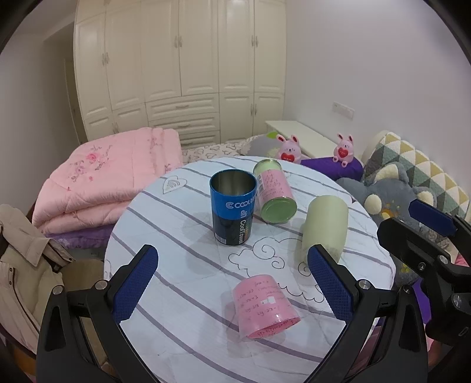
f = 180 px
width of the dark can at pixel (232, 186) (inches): 2.3
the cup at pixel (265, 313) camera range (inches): 5.9
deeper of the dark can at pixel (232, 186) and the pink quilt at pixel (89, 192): pink quilt
